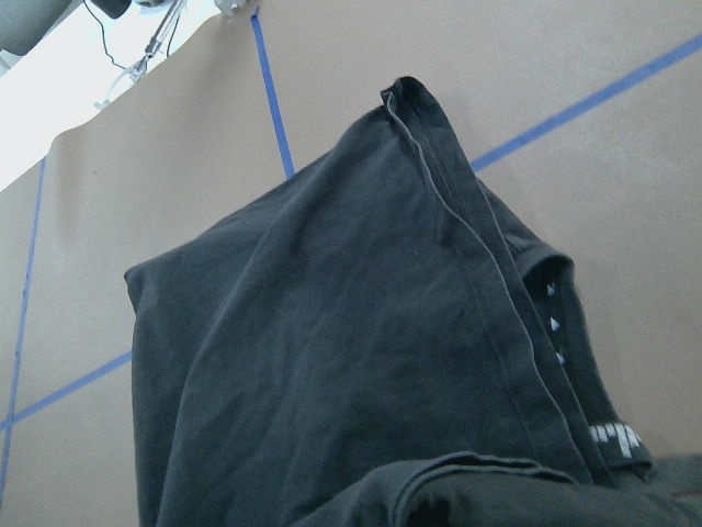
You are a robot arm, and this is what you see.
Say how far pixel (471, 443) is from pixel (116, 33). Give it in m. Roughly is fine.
Roughly 1.12 metres in a straight line.

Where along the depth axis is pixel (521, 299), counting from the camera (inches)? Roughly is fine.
Around 12 inches.

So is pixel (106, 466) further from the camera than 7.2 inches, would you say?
Yes.

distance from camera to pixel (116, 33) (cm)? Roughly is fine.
It's roughly 106 centimetres from the lens.

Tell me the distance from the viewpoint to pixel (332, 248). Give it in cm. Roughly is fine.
Estimated at 39 centimetres.

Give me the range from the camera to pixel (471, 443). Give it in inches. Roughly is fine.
About 11 inches from the camera.

